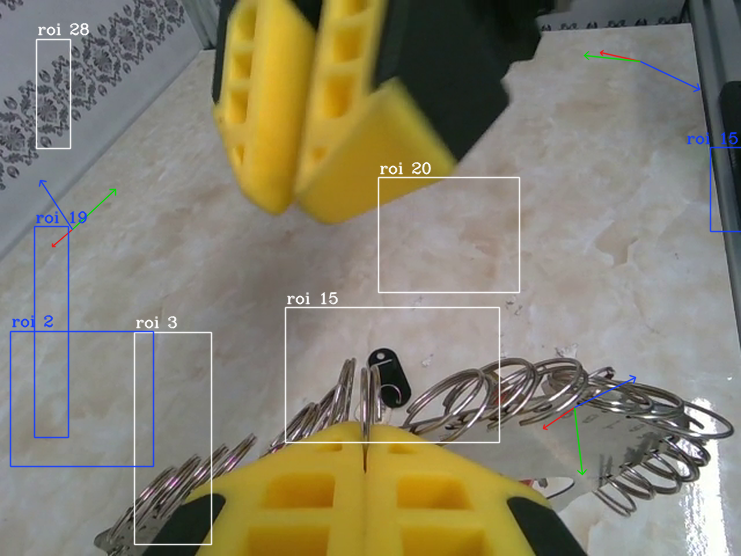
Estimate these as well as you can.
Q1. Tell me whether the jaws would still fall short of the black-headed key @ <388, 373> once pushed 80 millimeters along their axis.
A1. yes

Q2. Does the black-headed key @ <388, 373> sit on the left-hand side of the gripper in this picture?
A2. no

